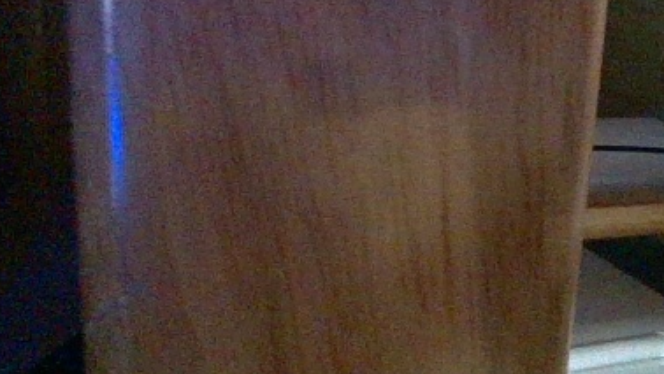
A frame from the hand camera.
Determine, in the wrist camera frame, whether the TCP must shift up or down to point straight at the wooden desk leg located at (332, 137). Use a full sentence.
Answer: Pointing the TCP at the wooden desk leg located at (332, 137) means moving it in the image up.
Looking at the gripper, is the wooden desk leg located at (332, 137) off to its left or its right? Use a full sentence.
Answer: To center on the wooden desk leg located at (332, 137), the arm must translate left.
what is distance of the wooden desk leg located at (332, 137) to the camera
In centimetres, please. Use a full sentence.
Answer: Looking through the camera, the wooden desk leg located at (332, 137) is about 6.5 centimetres away.
